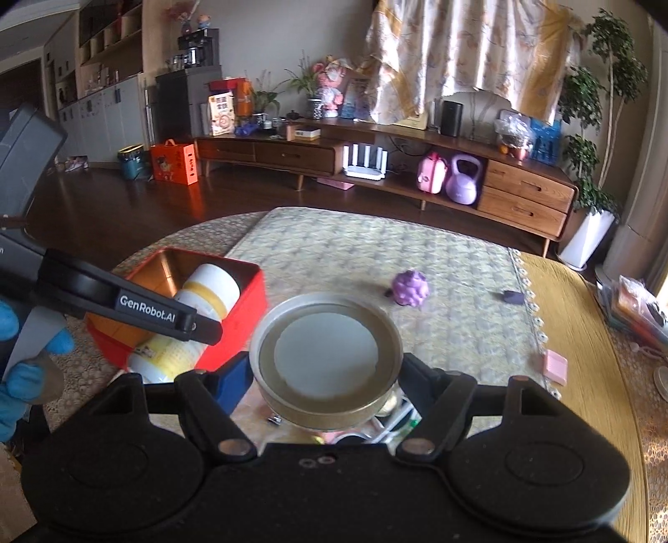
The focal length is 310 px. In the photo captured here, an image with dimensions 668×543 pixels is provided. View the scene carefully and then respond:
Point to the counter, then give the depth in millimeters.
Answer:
(576, 334), 385 millimeters

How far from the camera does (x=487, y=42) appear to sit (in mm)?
1105

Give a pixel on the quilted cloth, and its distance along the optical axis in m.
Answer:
(451,301), 0.446 m

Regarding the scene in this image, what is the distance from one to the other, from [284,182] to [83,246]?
145.3 cm

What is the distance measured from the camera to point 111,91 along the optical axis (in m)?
2.096

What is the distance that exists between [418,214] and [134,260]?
5.246 feet

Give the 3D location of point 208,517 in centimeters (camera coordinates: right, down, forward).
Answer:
(-1.9, 3.7, 3.7)

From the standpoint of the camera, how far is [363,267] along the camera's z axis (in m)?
0.503

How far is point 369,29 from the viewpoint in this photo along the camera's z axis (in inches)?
51.38

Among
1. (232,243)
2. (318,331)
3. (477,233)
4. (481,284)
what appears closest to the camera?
(318,331)

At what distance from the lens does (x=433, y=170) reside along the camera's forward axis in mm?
1516

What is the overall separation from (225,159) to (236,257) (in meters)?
1.834

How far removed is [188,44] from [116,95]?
102.2cm

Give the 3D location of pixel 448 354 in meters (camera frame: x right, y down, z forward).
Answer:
(0.151, 0.088, 0.365)

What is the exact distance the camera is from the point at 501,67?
113.8 centimetres

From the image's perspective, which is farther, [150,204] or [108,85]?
[108,85]

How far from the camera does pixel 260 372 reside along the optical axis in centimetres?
11.8

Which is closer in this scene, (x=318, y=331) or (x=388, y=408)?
(x=318, y=331)

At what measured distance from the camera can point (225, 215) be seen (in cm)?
174.1
